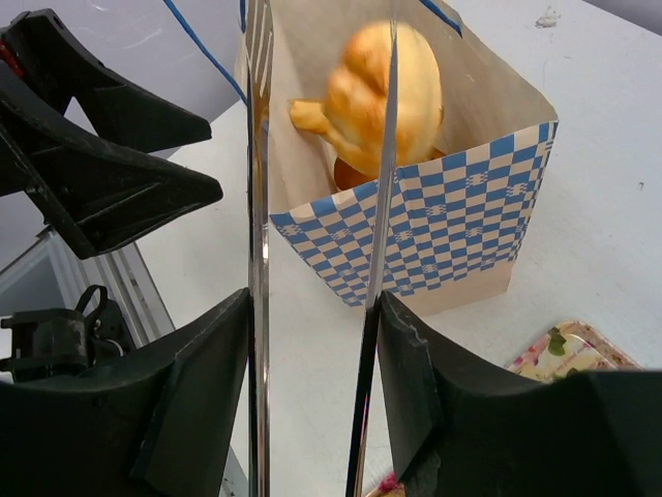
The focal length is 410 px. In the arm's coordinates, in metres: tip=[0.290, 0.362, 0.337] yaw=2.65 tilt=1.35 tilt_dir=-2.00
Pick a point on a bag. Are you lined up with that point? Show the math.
Bag: at (462, 206)
Where the gripper would land if lowered straight down: (418, 398)
Error right in the picture ≈ 0.061 m
Error up in the picture ≈ 0.083 m
Picture right, in the arm's axes = (cos(yaw), sin(yaw)) = (cos(2.65), sin(2.65)) = (-0.882, 0.472)
Picture up, in the arm's axes = (-sin(yaw), cos(yaw)) = (-0.472, -0.882)
Move = error right · picture right + error up · picture up = 0.061 · (-0.882, 0.472) + 0.083 · (-0.472, -0.882) = (-0.093, -0.044) m
Goal = tip + move = (0.290, 0.362) + (-0.093, -0.044) = (0.197, 0.318) m
Distance to move = √((-0.093)² + (-0.044)²) = 0.103 m
Lined up (within 0.02 m)? 0.103 ≥ 0.02, so no
